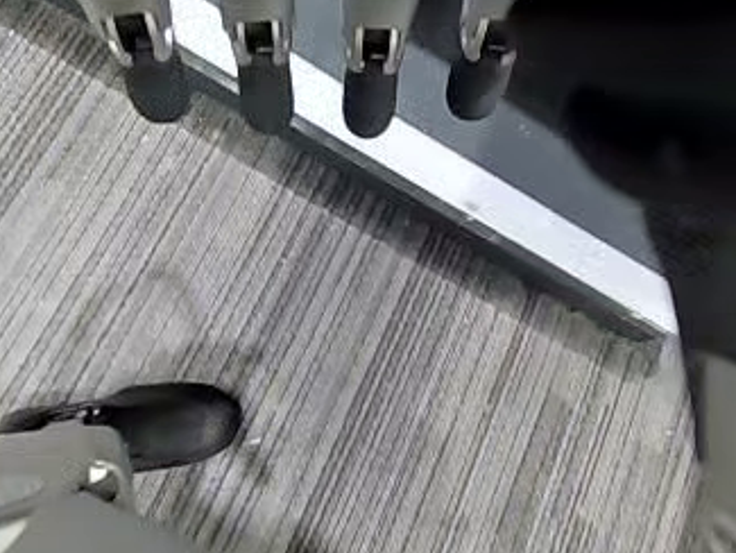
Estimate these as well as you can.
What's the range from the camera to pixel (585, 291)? 0.569 m
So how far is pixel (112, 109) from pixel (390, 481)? 0.413 m
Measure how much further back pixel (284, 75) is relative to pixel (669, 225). 0.117 m
